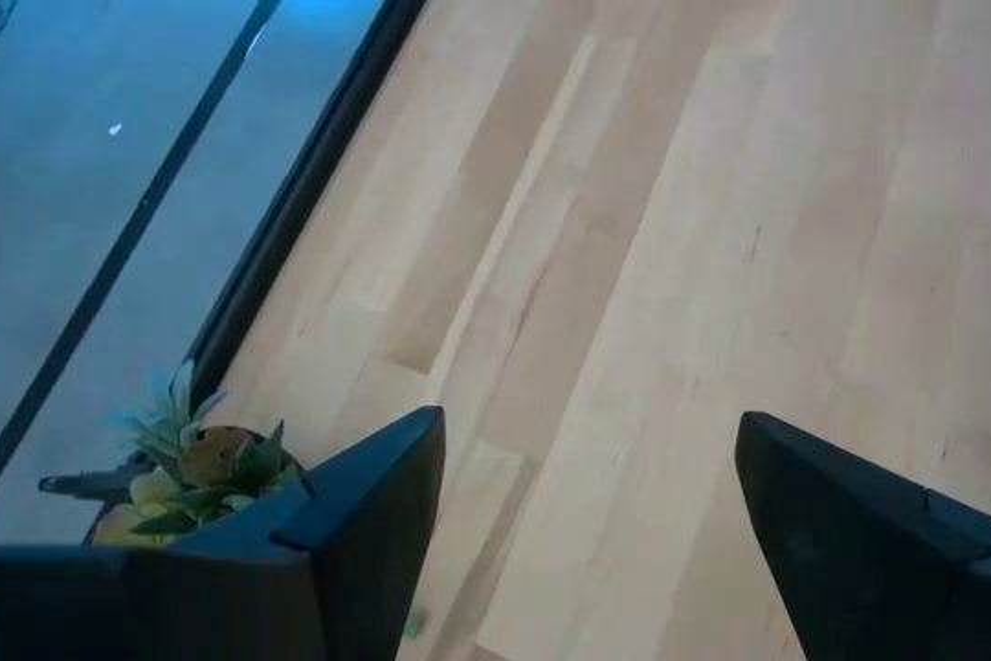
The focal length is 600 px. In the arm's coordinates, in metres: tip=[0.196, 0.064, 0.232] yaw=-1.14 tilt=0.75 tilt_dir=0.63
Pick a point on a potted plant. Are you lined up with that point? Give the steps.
Potted plant: at (200, 470)
Spot straight below the gripper: (636, 531)
Gap right in the image ≈ -0.204 m
Gap up in the image ≈ 0.022 m
Image right, in the arm's axes = (cos(yaw), sin(yaw)) = (cos(-1.14), sin(-1.14)) = (0.418, -0.909)
Image up, in the arm's axes = (-sin(yaw), cos(yaw)) = (0.909, 0.418)
Move = gap right × image right + gap up × image up = -0.204 × (0.418, -0.909) + 0.022 × (0.909, 0.418) = (-0.065, 0.195) m
Goal = tip + move = (0.196, 0.064) + (-0.065, 0.195) = (0.131, 0.259) m
Distance to move = √((-0.065)² + 0.195²) = 0.206 m
Lined up (within 0.02 m)? 0.206 ≥ 0.02, so no
